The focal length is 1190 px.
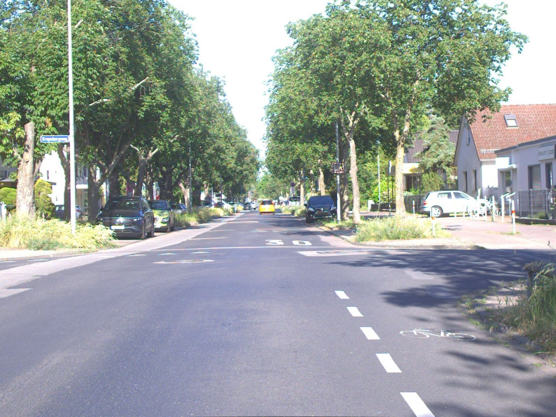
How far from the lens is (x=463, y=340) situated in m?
12.0

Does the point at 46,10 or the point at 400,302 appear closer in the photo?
the point at 400,302

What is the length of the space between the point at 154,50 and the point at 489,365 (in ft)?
129

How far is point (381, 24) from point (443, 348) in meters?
23.0

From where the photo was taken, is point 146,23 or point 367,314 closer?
point 367,314

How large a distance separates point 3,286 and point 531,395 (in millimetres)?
11912

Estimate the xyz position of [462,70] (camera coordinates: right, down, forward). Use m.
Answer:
(5.23, -3.89, 33.70)

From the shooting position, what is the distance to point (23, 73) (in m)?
36.7

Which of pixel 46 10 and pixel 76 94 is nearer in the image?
pixel 76 94

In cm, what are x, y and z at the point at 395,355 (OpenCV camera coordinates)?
(106, 132, 1076)

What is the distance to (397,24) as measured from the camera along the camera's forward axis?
34.1 meters

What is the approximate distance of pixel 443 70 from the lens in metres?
33.7

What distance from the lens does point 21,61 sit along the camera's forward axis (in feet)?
120

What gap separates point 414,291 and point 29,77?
23.8 meters

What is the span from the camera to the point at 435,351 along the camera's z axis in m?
11.0

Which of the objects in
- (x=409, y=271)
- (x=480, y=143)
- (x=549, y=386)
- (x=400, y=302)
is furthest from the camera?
(x=480, y=143)

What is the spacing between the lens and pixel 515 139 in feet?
225

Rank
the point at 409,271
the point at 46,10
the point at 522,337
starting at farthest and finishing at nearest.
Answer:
1. the point at 46,10
2. the point at 409,271
3. the point at 522,337

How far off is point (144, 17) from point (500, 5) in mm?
15593

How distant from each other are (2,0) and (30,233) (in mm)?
12504

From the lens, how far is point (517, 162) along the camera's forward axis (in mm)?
60053

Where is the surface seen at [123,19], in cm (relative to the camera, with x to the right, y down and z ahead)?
(-627, -757, 4814)

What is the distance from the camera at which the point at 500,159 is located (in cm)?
6772
